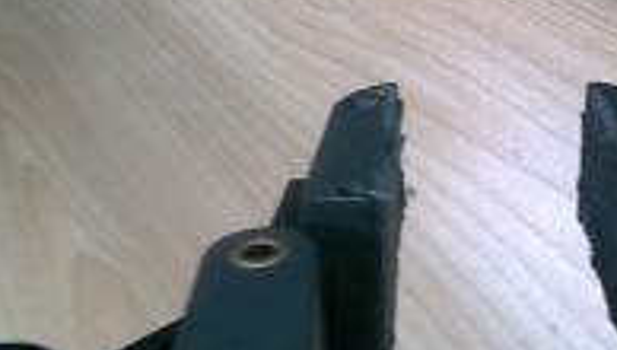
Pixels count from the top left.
Along the camera's viewing axis, the spot at <287, 68> is 27cm out.
From the viewpoint of this photo, the spot at <1, 217> is 30cm away.
A string stretched from the spot at <287, 68> to the spot at <176, 147> would measure 5cm.
Judging by eye, the spot at <176, 147> is 27cm from the camera.
Of the pair the spot at <109, 125> and the spot at <249, 151>, the one farther out is the spot at <109, 125>.
Along the camera's viewing axis, the spot at <380, 20> is 26cm out.
From the viewpoint of this photo, the spot at <497, 42> is 23cm away.
